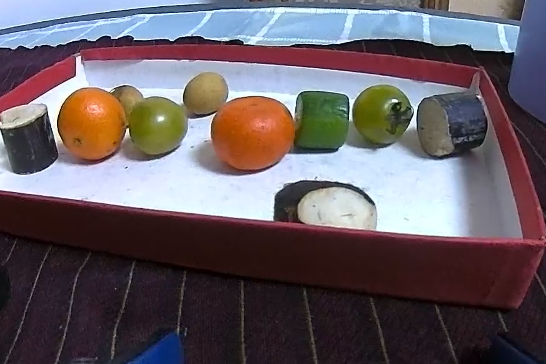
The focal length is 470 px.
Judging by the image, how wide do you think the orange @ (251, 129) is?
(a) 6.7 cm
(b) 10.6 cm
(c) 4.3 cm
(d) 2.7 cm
c
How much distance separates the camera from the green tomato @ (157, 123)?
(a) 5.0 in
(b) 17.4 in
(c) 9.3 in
c
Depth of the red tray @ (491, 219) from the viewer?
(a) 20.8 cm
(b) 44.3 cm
a
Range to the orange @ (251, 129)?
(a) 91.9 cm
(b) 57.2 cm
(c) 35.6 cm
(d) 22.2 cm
d
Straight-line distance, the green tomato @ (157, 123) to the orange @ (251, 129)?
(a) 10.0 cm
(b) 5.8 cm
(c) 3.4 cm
b
